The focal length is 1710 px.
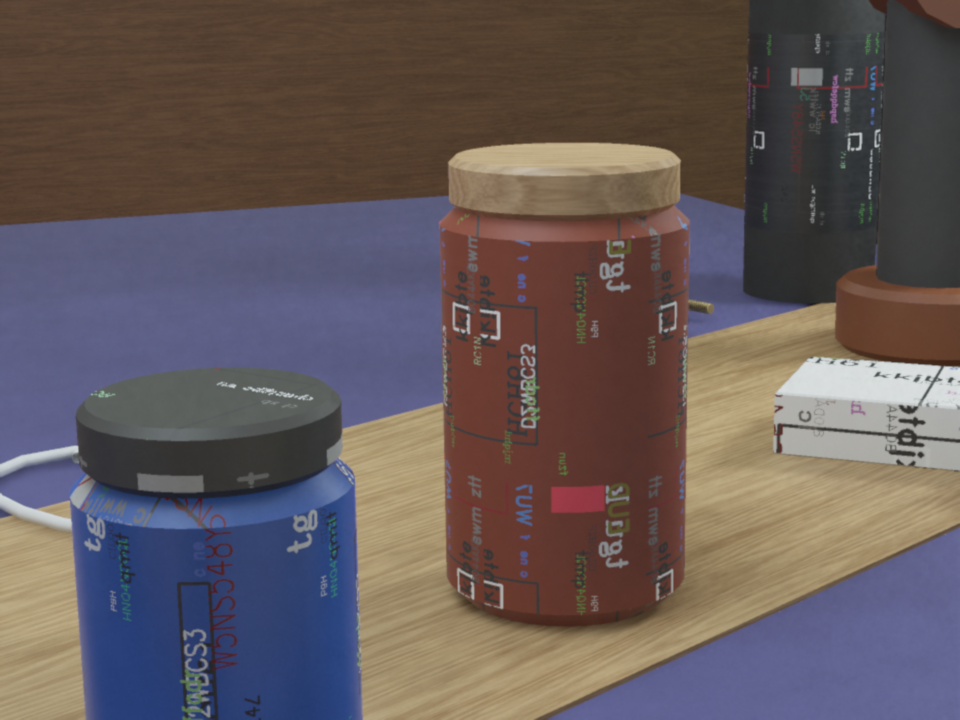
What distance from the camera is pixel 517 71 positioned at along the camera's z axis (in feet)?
15.032

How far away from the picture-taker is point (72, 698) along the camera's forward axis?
463mm

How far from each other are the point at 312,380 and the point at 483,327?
110mm

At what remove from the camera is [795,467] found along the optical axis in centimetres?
66.1

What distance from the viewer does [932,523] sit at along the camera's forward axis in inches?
23.39

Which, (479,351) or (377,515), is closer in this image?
(479,351)

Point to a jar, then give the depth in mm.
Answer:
[565,380], 484 mm

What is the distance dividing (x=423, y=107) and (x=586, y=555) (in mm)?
4050

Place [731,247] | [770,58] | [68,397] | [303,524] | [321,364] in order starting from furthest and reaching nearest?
[731,247] → [770,58] → [321,364] → [68,397] → [303,524]

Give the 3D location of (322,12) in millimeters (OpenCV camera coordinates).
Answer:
(-397, -875, 4301)

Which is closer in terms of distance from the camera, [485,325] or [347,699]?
[347,699]

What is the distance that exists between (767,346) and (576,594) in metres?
0.392

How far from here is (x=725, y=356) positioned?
84.5 centimetres

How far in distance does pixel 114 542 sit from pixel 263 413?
0.041 m

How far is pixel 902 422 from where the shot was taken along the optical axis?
2.152ft

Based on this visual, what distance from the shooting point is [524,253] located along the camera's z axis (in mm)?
478

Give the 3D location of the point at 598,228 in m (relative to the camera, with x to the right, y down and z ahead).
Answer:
(0.033, -0.037, 0.478)

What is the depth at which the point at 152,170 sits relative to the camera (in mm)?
4184
